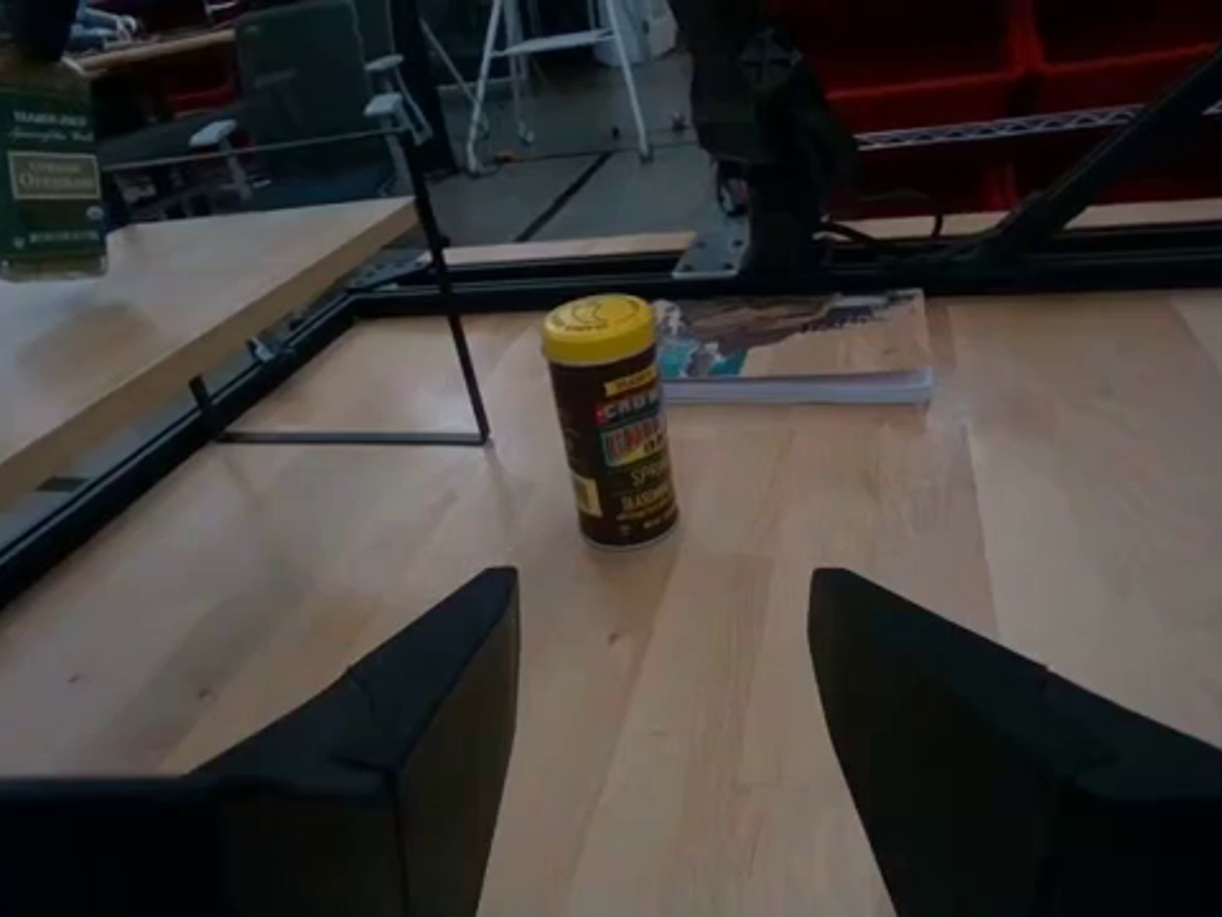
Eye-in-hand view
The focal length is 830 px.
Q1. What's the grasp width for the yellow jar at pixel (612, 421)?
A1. Something like 45 mm.

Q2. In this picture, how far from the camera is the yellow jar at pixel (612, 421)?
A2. Around 356 mm.

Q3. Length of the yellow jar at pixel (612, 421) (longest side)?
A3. 114 mm end to end.

